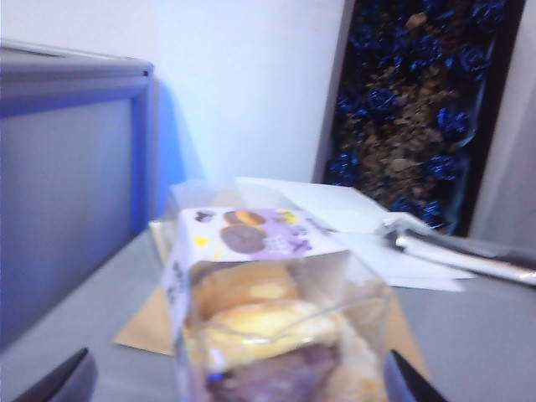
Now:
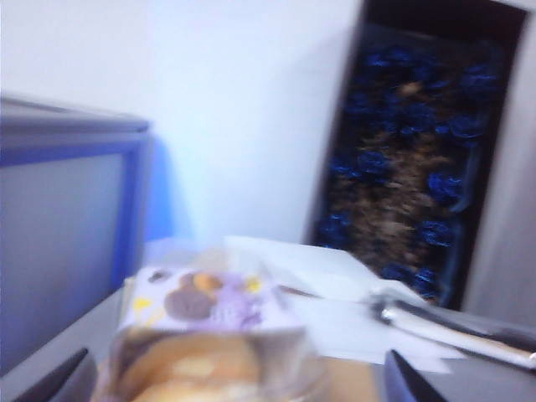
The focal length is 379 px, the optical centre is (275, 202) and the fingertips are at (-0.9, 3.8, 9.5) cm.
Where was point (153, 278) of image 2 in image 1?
[200, 217]
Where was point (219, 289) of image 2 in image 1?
[264, 223]
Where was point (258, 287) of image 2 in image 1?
[295, 220]
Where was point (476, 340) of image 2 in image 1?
[483, 261]
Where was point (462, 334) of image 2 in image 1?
[471, 257]
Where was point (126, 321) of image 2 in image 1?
[194, 256]
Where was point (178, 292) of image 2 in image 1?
[230, 228]
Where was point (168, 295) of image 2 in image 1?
[222, 231]
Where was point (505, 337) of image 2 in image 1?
[510, 258]
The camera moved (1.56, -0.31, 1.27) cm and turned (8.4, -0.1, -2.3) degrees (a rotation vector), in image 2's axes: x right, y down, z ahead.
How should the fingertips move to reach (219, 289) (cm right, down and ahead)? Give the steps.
Match in image 1: (264, 223)
Lens distortion: small
Corrected for the turn = (264, 223) rotated by (-8.4, 0.1, 2.3) degrees = (262, 279)
Disparity in x = 262 - 219 = 43 px
Pixels from centre = 262 - 275 = -13 px
Depth = (focal length * move right - pixels from centre * move ahead) / disparity = (379 * 1.56 - (-13) * 1.27) / 43 = (591.24 - (-16.51)) / 43 = 607.75 / 43 = 14.1 cm
Right of the camera = (x - centre x) * depth / focal length = (219 - 275) * 14.1 / 379 = -2.1 cm
Down from the camera = (y - centre y) * depth / focal length = (289 - 202) * 14.1 / 379 = 3.2 cm
From the fingertips = (right, down, depth) - fingertips = (-2.1, 3.2, 14.1) - (-0.9, 3.8, 9.5) = (-1.2, -0.6, 4.6) cm
Between the fingers? no
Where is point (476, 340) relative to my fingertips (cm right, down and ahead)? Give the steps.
Match in image 1: (483, 261)
Lens distortion: small
Corrected for the turn = (483, 261) rotated by (-8.4, 0.1, 2.3) degrees = (488, 329)
Disparity in x = 488 - 476 = 12 px
Pixels from centre = 488 - 275 = 213 px
Depth = (focal length * move right - pixels from centre * move ahead) / disparity = (379 * 1.56 - 213 * 1.27) / 12 = (591.24 - 270.51) / 12 = 320.73 / 12 = 26.7 cm
Right of the camera ≈ 14.0 cm
Down from the camera ≈ 9.7 cm
From the fingertips = (right, down, depth) - fingertips = (14.0, 9.7, 26.7) - (-0.9, 3.8, 9.5) = (14.9, 5.9, 17.2) cm
Between the fingers? no
